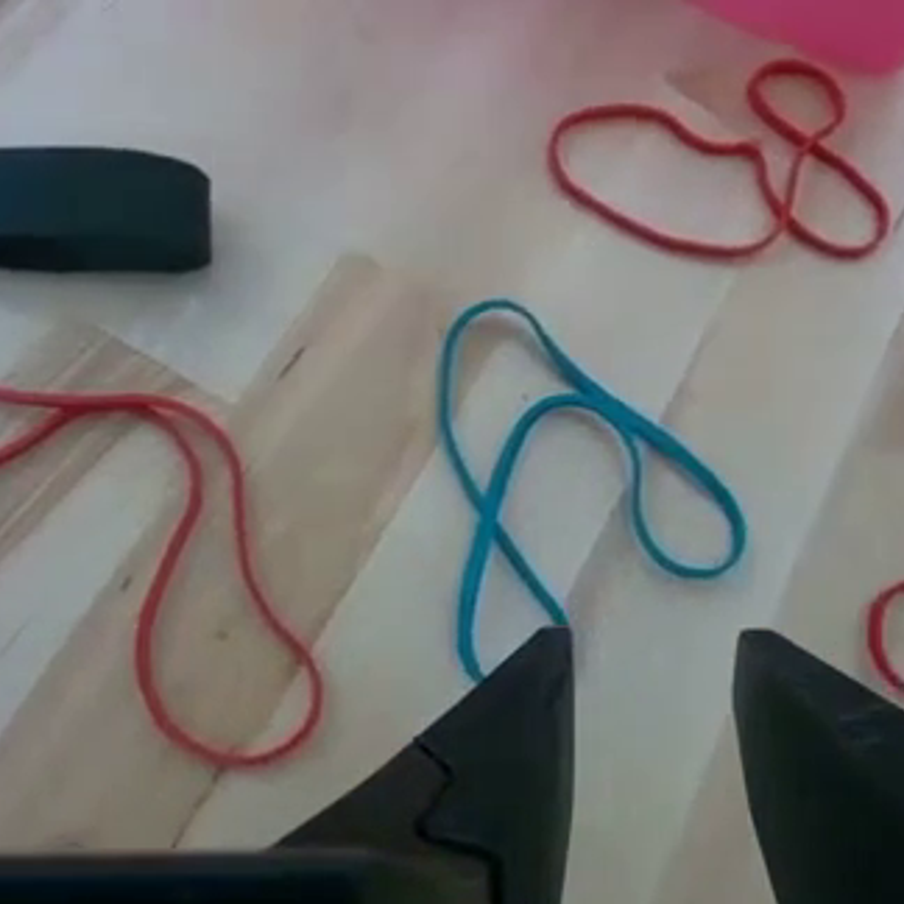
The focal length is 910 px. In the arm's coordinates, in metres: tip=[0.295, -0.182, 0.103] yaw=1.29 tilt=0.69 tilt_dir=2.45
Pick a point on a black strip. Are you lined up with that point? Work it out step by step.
Black strip: pixel (51, 207)
Spot straight below the gripper: (485, 713)
Error right in the picture ≈ -0.098 m
Error up in the picture ≈ 0.100 m
Picture right, in the arm's axes = (cos(yaw), sin(yaw)) = (cos(1.29), sin(1.29)) = (0.277, 0.961)
Picture up, in the arm's axes = (-sin(yaw), cos(yaw)) = (-0.961, 0.277)
Move = error right × picture right + error up × picture up = -0.098 × (0.277, 0.961) + 0.100 × (-0.961, 0.277) = (-0.123, -0.066) m
Goal = tip + move = (0.295, -0.182) + (-0.123, -0.066) = (0.172, -0.248) m
Length of the move = √((-0.123)² + (-0.066)²) = 0.140 m
Lined up (within 0.02 m)? 0.140 ≥ 0.02, so no
